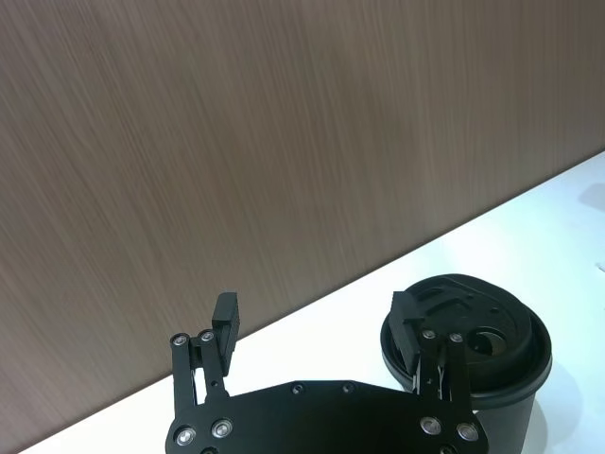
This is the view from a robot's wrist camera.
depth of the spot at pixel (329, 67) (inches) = 14.1
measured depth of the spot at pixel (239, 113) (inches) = 13.2
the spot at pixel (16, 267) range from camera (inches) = 11.6
